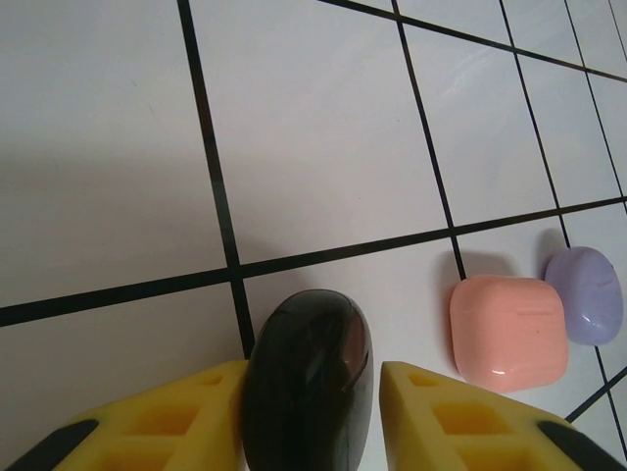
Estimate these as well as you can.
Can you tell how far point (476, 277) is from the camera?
I'd say 15.2 cm.
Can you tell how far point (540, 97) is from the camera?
I'd say 23.7 cm.
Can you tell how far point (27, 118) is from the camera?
I'd say 9.1 cm.
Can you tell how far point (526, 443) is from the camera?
I'd say 6.1 cm.
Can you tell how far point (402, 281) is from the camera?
I'd say 14.5 cm.
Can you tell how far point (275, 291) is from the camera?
I'd say 11.6 cm.
